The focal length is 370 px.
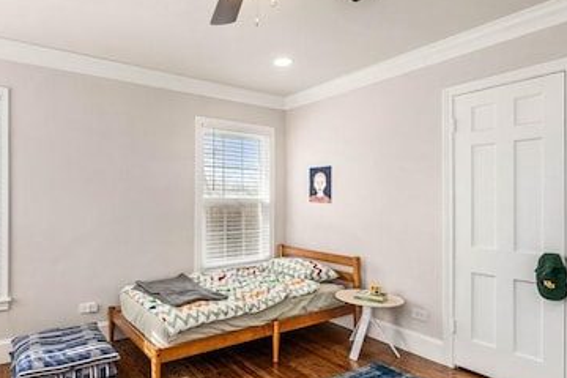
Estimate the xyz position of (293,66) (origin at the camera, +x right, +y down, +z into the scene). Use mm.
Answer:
(43, -1145, 3624)

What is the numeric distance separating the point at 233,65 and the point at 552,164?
2499mm

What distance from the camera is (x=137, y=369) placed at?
2.74 m

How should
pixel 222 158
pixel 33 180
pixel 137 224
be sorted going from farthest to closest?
pixel 222 158 → pixel 137 224 → pixel 33 180

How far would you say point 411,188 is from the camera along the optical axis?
3502 mm

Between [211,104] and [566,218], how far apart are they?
3.03 metres

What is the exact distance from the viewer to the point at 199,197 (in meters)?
3.83

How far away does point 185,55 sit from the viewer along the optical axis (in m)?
3.17

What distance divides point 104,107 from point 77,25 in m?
0.82

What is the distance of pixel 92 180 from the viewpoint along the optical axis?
3.08 m

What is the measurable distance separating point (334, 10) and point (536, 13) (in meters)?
1.32

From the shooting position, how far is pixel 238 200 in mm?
4217

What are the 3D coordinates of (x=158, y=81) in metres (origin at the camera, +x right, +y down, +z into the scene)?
(-1.26, -1.06, 3.52)

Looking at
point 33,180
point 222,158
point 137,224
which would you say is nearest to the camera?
point 33,180

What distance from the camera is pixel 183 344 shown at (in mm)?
2534

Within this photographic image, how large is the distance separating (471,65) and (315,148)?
164 cm

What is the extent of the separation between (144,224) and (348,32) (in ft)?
7.90

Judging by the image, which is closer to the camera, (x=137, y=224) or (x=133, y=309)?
(x=133, y=309)

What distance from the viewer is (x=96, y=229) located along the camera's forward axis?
3.10 meters

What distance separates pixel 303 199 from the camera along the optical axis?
14.6 ft

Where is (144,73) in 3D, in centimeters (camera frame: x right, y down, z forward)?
(-136, -110, 341)

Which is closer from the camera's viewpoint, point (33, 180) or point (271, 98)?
point (33, 180)

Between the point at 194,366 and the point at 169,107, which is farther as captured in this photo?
the point at 169,107
